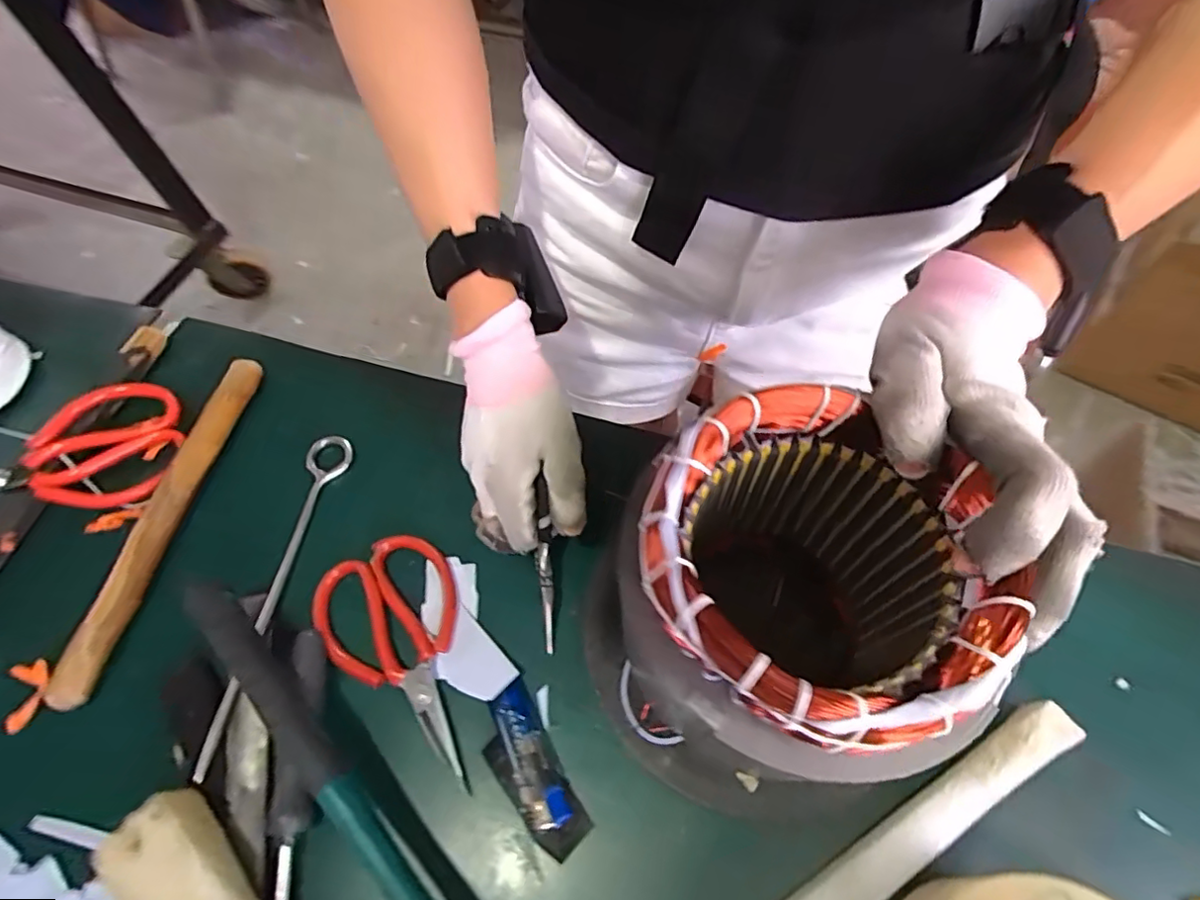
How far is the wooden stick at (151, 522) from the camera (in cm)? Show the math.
Endpoints: (247, 359), (57, 710)
True size: about 27.2 cm
Size in pixels = sqrt((247 - 57)^2 + (710 - 359)^2) = 399 px
Focal length: about 580 px
Depth = focal length * true size / size in pixels = 580 * 27.2 / 399 = 39.5 cm
